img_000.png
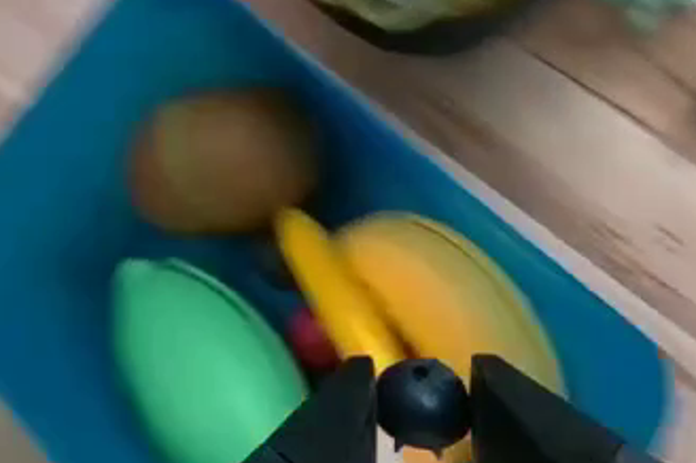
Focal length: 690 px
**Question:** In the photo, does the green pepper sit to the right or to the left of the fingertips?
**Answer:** left

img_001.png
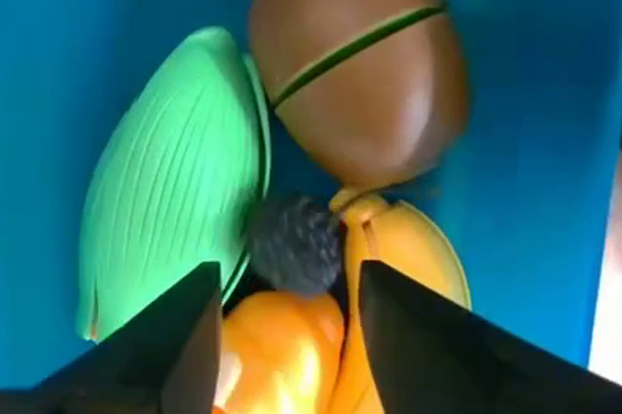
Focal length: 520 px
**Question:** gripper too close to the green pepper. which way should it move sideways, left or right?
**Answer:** right

